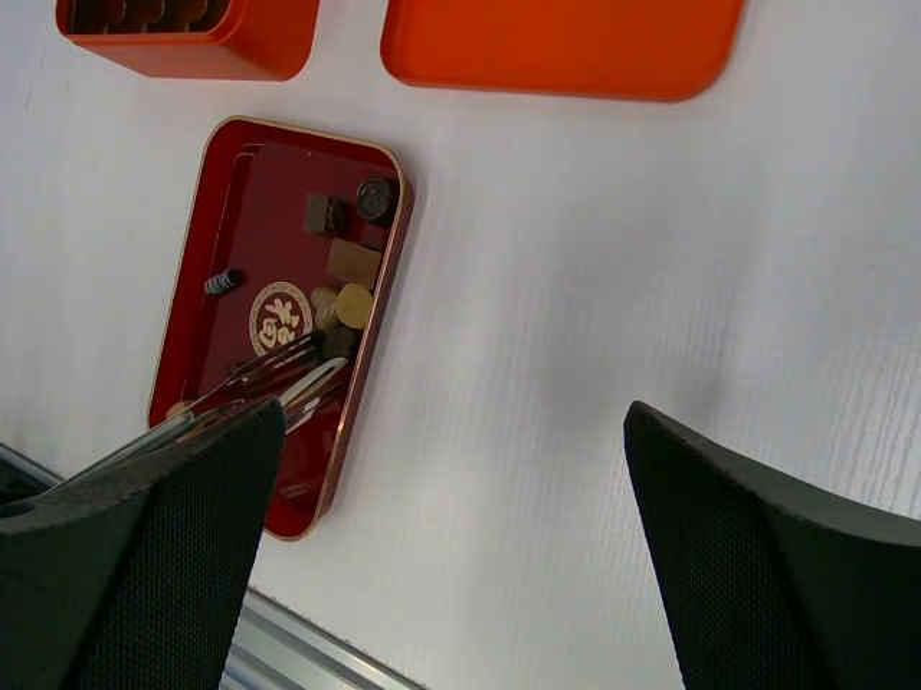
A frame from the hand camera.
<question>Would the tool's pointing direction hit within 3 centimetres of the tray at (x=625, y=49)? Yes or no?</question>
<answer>no</answer>
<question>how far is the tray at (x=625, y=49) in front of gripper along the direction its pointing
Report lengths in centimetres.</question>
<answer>19.0 centimetres</answer>
